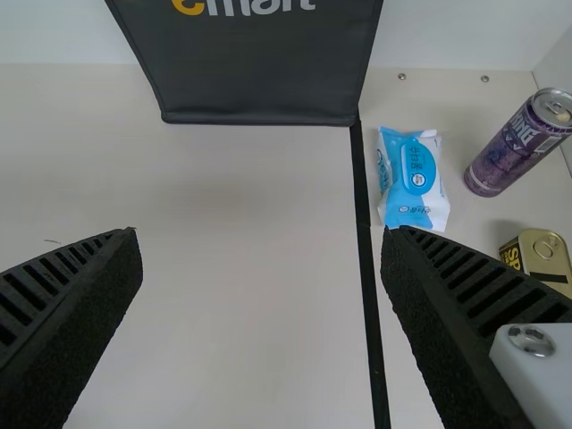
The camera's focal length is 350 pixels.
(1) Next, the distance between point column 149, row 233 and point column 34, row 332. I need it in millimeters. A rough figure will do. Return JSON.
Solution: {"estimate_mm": 415}
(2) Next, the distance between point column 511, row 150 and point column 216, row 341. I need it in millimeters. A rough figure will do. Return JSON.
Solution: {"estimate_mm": 410}
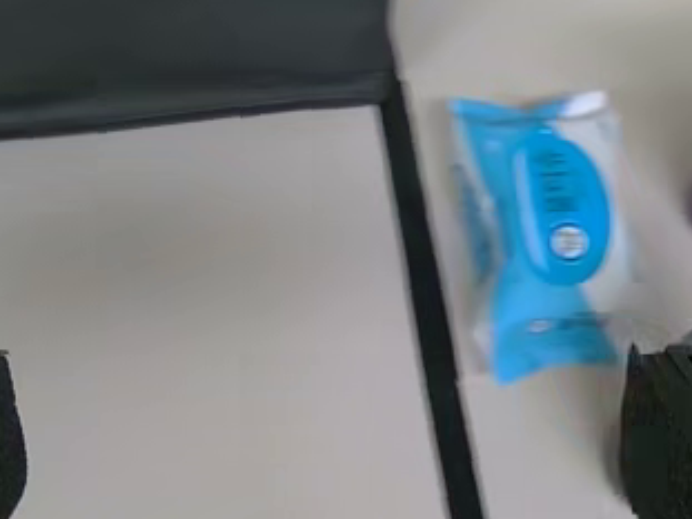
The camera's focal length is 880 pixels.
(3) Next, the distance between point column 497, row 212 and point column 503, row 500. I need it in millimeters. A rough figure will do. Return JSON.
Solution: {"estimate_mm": 137}
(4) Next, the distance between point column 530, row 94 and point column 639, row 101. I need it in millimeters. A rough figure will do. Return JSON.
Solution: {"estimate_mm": 65}
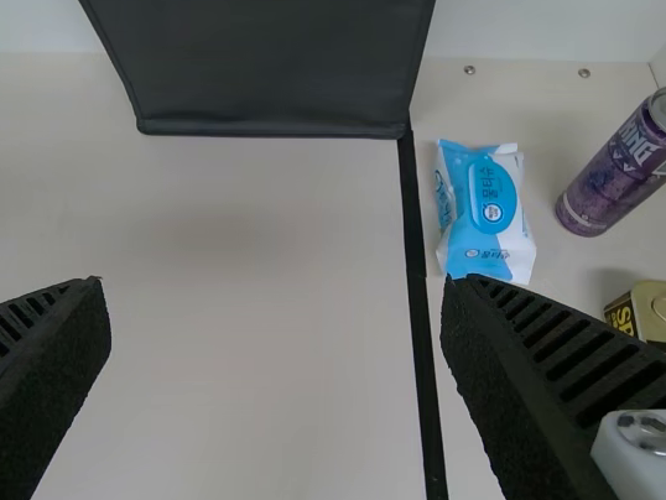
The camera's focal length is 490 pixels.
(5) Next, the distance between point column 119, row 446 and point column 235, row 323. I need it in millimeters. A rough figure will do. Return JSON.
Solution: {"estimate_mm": 140}
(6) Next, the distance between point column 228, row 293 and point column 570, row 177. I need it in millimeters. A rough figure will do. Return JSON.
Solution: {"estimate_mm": 387}
